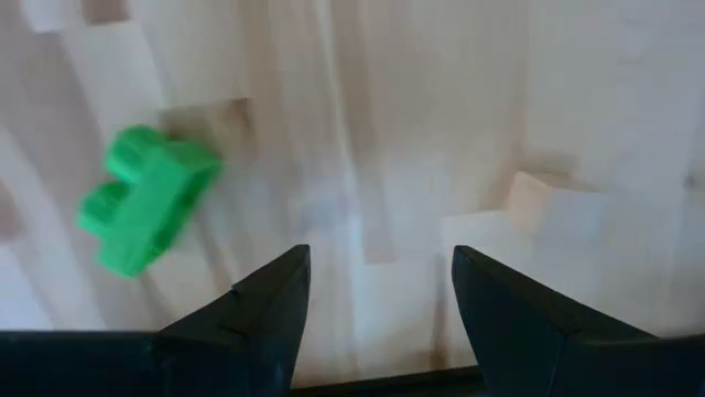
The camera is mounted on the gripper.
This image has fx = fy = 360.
From the viewpoint of someone standing in front of the camera but facing toward the lens, on which side, left or right, does the green block @ (144, 213) sit relative to the tan block @ (551, 215)?
right
If the tan block @ (551, 215) and the green block @ (144, 213) exchange spots in this image, where does the green block @ (144, 213) sit relative to the tan block @ (551, 215), right or left?
right
